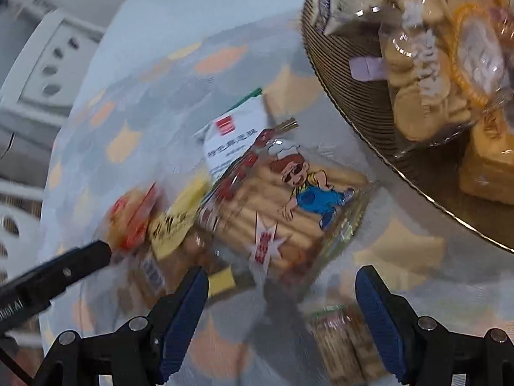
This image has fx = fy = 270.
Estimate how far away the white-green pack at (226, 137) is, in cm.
19.4
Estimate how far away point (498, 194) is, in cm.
10.5
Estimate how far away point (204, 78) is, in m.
0.232
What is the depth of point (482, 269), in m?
0.122
